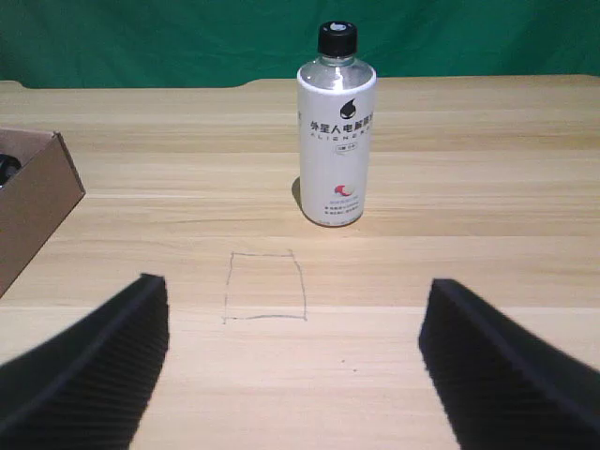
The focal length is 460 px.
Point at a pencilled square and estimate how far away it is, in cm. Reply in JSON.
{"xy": [264, 286], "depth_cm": 40.8}
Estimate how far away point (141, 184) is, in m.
0.520
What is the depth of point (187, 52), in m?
0.967
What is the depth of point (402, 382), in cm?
34.0
